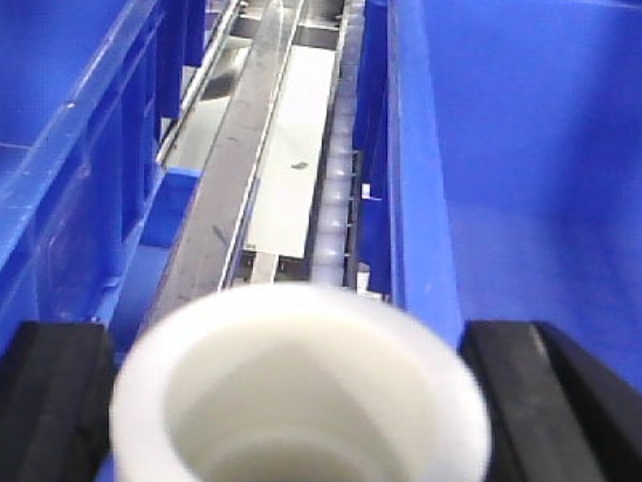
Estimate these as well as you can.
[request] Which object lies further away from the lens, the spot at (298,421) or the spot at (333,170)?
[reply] The spot at (333,170)
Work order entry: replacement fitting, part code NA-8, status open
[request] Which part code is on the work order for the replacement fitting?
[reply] The part code is NA-8.
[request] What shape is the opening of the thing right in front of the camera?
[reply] It's round, like the open end of a ring or tube.
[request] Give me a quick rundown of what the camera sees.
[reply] A pale, ring-like object fills the bottom of the frame, with dark gripper parts on both sides. Behind it, blue plastic bins sit to the left and right of a metal rail and a strip of small whitish rollers running away from the camera.
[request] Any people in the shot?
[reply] No, nobody in view.
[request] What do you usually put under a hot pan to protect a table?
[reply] A trivet or heat mat.
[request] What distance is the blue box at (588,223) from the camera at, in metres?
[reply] 0.576 m
